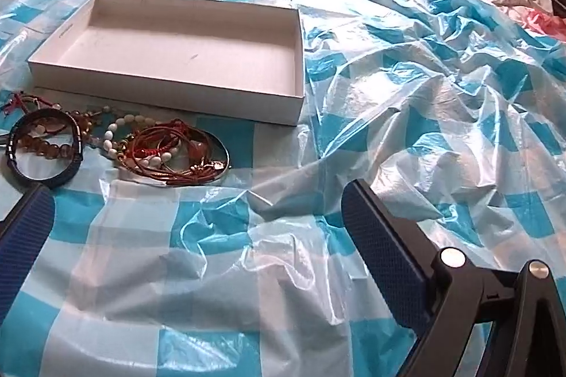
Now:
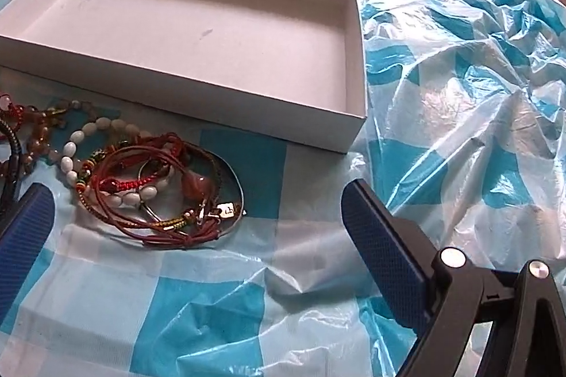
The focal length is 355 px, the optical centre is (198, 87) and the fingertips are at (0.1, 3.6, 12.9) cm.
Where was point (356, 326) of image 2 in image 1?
[313, 227]
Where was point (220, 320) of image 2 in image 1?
[222, 220]
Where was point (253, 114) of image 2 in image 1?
[231, 106]
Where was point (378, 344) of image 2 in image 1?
[330, 237]
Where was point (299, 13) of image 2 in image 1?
[260, 38]
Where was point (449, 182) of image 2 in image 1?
[372, 137]
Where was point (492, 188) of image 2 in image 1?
[414, 143]
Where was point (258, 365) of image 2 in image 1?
[249, 243]
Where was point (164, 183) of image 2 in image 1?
[175, 150]
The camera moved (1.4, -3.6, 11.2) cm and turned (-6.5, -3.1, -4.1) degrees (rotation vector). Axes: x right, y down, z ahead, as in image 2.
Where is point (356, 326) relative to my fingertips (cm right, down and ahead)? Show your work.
Same point in image 1: (313, 227)
Lens distortion: too large to triangulate
Depth ≈ 13.0 cm
Right of the camera ≈ 7.7 cm
Down from the camera ≈ 11.5 cm
Offset = (right, down, depth) - fingertips = (7.7, 11.5, 13.0) - (0.1, 3.6, 12.9) = (7.6, 7.9, 0.1) cm
If I closed now, would that point be between the fingertips? no
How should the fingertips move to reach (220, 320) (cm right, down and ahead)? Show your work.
Same point in image 1: (222, 220)
Lens distortion: too large to triangulate
Depth ≈ 13.6 cm
Right of the camera ≈ 1.0 cm
Down from the camera ≈ 10.6 cm
Offset = (right, down, depth) - fingertips = (1.0, 10.6, 13.6) - (0.1, 3.6, 12.9) = (0.9, 7.0, 0.7) cm
If I closed now, would that point be between the fingertips? no
